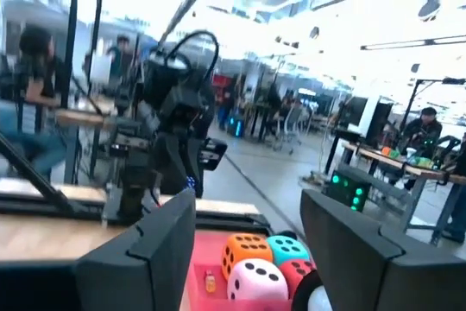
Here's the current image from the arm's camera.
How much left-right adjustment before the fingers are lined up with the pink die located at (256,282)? 3.8 cm to the right
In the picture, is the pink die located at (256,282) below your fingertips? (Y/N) Y
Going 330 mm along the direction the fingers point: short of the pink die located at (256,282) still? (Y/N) N
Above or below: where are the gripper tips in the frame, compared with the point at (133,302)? above
